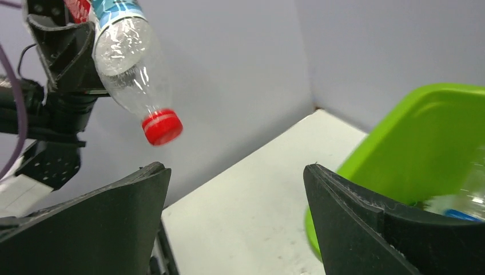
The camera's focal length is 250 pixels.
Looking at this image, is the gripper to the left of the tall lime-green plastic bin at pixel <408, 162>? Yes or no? Yes
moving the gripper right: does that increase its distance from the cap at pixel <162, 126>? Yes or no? Yes
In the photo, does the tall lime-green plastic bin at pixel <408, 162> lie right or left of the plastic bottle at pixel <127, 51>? Right
